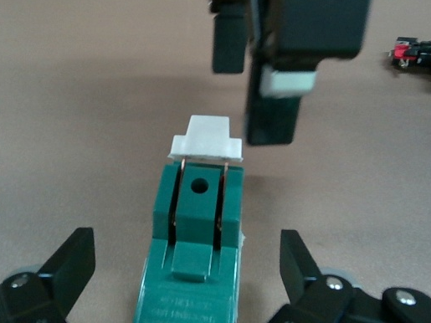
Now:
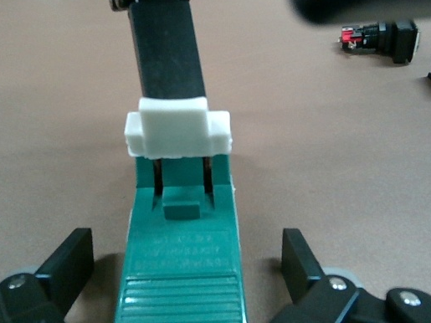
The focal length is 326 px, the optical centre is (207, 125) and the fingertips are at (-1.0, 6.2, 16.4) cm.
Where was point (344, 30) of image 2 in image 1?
[399, 43]
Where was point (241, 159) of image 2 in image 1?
[258, 192]
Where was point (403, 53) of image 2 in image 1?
out of view
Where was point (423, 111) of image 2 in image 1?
out of view
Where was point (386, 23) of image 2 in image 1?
out of view
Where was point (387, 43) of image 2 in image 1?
out of view
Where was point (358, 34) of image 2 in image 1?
[413, 52]
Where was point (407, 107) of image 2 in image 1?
out of view
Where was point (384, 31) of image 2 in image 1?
out of view
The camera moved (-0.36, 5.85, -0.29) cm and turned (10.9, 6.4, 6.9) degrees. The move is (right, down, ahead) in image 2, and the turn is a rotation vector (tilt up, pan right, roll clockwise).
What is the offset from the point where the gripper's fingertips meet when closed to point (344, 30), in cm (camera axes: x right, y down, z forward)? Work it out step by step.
Match in image 1: (399, 43)
Lens distortion: small
Corrected for the turn = (399, 43) rotated by (-10.9, -6.4, -6.9) degrees = (341, 91)
Parallax in y = 91 − 30 = 61 px
Pixels from centre = 91 − 125 = -34 px
Depth = (focal length × move down − pixels from centre × move ahead) ÷ parallax = (326 × 5.85 − (-34) × (-0.29)) ÷ 61 = (1907.1 − 9.86) ÷ 61 = 1897.24 ÷ 61 = 31.1 cm
Right of the camera ≈ 13.2 cm
Down from the camera ≈ -9.2 cm
Offset = (right, down, depth) − fingertips = (13.2, -9.2, 31.1) − (-1.0, 6.2, 16.4) = (14.2, -15.4, 14.7) cm
If I closed now, would that point be between the fingertips? no
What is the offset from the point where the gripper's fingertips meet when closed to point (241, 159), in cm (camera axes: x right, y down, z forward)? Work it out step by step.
Match in image 1: (258, 192)
Lens distortion: small
Corrected for the turn = (258, 192) rotated by (-10.9, -6.4, -6.9) degrees = (235, 254)
Parallax in y = 254 − 159 = 95 px
Pixels from centre = 254 − 125 = 129 px
Depth = (focal length × move down − pixels from centre × move ahead) ÷ parallax = (326 × 5.85 − 129 × (-0.29)) ÷ 95 = (1907.1 − (-37.41)) ÷ 95 = 1944.51 ÷ 95 = 20.5 cm
Right of the camera = (x − centre x) × depth ÷ focal length = (241 − 207) × 20.5 ÷ 326 = 2.1 cm
Down from the camera = (y − centre y) × depth ÷ focal length = (159 − 125) × 20.5 ÷ 326 = 2.1 cm
Offset = (right, down, depth) − fingertips = (2.1, 2.1, 20.5) − (-1.0, 6.2, 16.4) = (3.1, -4.1, 4.1) cm
If I closed now, would that point be between the fingertips? no
